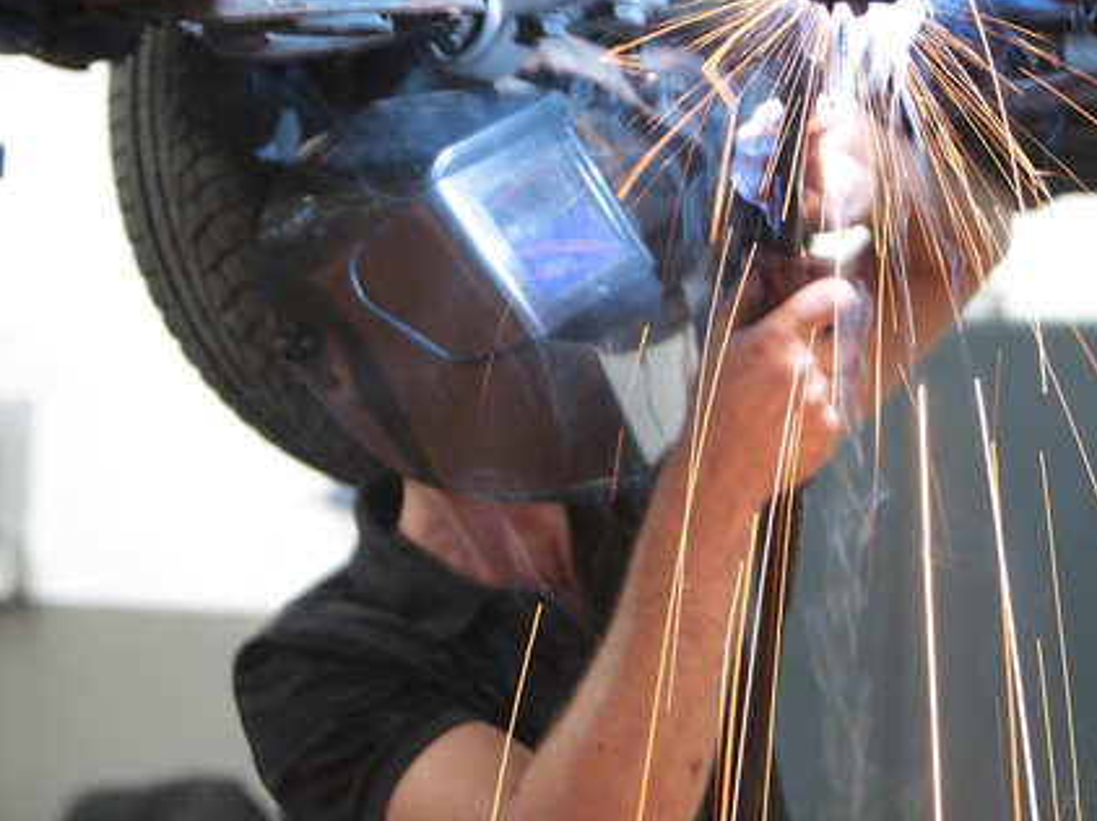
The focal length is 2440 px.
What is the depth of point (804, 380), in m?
1.432
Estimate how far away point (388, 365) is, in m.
1.551
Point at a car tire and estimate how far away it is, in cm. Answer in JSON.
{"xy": [214, 232], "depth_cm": 163.7}
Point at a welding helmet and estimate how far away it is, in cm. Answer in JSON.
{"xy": [495, 284], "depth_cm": 152.1}
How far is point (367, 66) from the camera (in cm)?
159.1
